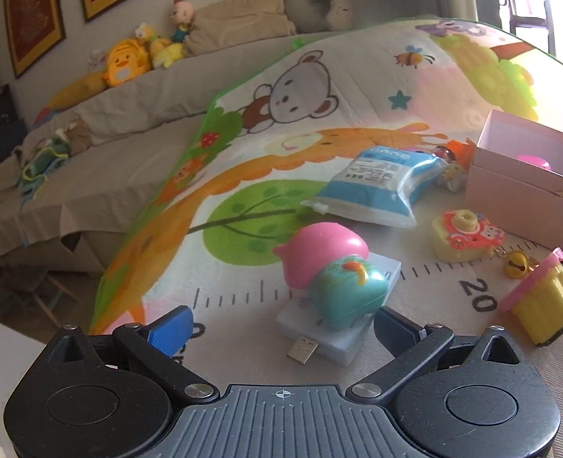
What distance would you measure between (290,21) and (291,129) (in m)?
0.785

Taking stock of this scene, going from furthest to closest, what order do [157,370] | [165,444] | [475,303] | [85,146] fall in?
[85,146] → [475,303] → [157,370] → [165,444]

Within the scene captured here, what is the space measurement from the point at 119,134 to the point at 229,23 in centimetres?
77.4

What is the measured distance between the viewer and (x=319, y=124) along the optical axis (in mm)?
555

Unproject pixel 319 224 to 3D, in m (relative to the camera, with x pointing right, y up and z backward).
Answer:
(0.021, 0.002, -0.154)

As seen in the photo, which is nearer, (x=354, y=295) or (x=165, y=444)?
(x=165, y=444)

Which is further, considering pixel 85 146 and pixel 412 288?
pixel 85 146

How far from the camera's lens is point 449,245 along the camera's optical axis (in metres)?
0.179

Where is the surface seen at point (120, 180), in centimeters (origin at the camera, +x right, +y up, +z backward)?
(-47.4, 14.7, -73.8)

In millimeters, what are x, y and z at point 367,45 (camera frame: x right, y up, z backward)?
(195, 423, -532)

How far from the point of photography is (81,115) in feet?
3.924

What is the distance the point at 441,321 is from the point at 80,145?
1.662 meters

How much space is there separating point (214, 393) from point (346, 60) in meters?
0.667

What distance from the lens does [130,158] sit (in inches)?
32.99

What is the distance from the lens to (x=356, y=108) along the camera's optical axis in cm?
53.6

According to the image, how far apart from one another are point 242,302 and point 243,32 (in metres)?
1.183

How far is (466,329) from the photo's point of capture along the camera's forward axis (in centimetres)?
14.2

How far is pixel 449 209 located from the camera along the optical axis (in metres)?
0.240

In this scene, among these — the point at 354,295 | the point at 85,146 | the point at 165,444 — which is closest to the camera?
the point at 165,444

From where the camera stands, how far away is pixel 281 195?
0.306 m

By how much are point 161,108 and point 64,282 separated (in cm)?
91.6

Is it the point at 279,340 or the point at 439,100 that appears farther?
the point at 439,100

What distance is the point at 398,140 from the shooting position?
38.9 cm
